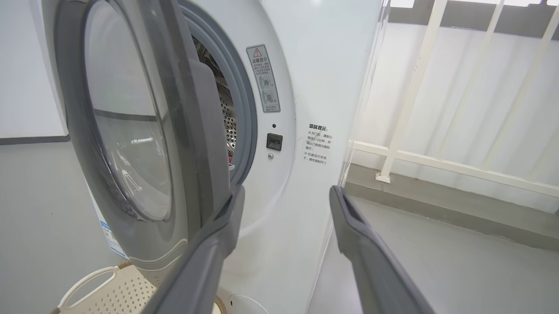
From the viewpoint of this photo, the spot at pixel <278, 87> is 264 mm away.
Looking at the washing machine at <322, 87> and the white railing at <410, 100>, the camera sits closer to the washing machine.
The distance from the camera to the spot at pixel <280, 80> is 259 mm.
